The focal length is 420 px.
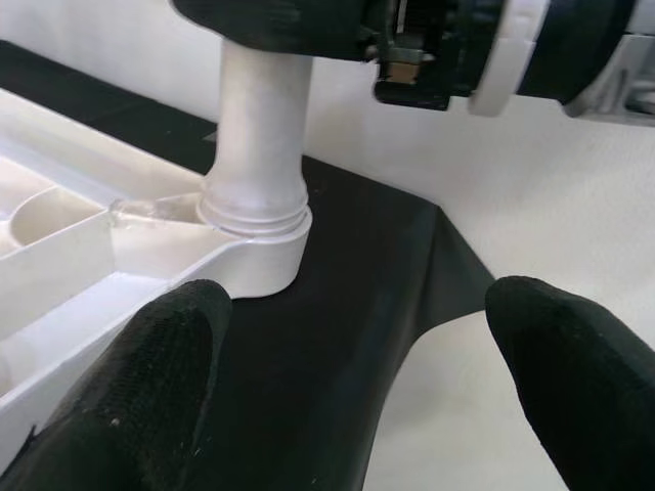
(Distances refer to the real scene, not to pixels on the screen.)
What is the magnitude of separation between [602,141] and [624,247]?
0.092m

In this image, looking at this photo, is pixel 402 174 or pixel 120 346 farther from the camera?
pixel 402 174

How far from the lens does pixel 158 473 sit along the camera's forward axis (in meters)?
0.062

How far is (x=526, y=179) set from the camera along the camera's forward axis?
351 millimetres

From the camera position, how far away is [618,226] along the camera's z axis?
336 mm

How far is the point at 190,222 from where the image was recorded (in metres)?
0.251

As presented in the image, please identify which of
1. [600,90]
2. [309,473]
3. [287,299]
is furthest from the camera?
[287,299]

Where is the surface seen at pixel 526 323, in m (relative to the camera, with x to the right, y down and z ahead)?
(0.040, 0.016, 0.085)

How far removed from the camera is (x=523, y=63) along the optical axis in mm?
122

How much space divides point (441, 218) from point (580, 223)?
114mm

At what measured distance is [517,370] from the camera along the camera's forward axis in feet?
0.287

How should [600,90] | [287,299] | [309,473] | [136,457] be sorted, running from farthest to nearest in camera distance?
[287,299] > [309,473] > [600,90] > [136,457]

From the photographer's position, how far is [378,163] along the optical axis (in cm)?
40.5

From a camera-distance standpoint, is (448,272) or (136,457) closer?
(136,457)

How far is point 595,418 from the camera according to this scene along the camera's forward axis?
0.066 metres

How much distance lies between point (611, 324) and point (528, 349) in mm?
16

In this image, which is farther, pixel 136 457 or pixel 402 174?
pixel 402 174

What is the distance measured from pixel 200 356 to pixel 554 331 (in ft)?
0.217

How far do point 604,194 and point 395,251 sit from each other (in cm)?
17.1

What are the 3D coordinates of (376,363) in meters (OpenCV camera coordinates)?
(0.026, 0.070, 0.245)

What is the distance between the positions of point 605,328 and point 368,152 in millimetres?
348

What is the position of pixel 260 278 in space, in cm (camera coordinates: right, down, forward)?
(-4.2, 2.1, 25.1)

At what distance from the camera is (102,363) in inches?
2.57
